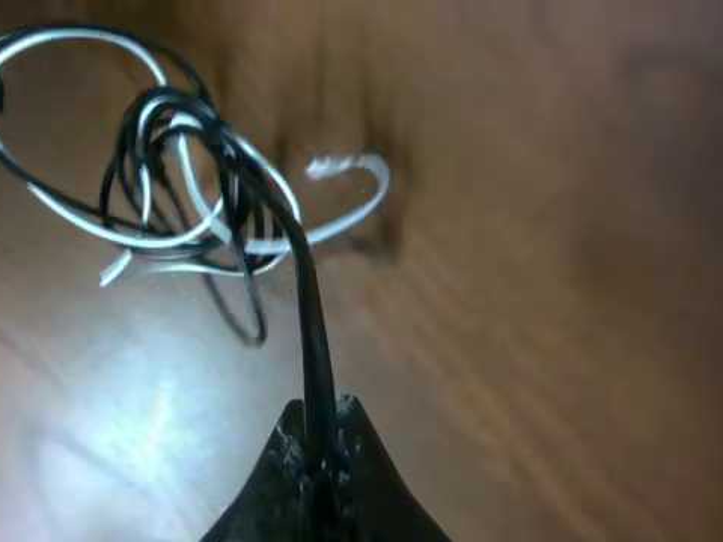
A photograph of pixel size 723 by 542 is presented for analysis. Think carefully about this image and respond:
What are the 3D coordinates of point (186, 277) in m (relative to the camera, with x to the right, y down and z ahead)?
(-0.120, 0.005, 0.323)

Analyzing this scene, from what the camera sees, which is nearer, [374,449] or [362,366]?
[374,449]

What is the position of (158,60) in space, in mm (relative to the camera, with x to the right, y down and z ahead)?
(-142, -148, 328)

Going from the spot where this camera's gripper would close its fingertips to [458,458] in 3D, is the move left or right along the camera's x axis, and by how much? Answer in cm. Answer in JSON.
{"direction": "right", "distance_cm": 7.1}

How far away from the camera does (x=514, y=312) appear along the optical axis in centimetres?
32.2

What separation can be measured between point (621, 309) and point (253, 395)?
9.48 inches

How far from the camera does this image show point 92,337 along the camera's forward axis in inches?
12.65

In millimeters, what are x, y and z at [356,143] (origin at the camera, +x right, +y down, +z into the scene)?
(-4, -85, 326)

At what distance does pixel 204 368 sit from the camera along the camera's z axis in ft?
1.052

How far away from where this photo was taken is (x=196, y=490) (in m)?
0.318

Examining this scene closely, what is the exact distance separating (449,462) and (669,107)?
26.5 centimetres

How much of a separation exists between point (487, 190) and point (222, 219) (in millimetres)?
175

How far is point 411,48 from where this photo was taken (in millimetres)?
329

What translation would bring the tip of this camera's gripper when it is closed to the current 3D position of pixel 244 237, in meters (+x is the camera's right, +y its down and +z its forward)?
(-0.066, -0.056, 0.218)

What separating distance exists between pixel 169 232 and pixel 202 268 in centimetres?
3.4

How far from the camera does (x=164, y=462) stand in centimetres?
31.8

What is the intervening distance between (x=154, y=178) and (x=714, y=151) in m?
0.363

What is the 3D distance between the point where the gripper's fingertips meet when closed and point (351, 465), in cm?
2.7

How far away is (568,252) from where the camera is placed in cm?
32.4

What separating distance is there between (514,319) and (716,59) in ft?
0.679

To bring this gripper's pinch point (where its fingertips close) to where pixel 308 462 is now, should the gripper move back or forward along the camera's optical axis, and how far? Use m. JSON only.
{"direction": "back", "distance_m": 0.020}

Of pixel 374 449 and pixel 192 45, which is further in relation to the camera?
pixel 192 45

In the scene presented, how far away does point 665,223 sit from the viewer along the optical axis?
12.79 inches

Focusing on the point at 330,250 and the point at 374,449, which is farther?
the point at 330,250

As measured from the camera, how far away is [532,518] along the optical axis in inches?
12.50
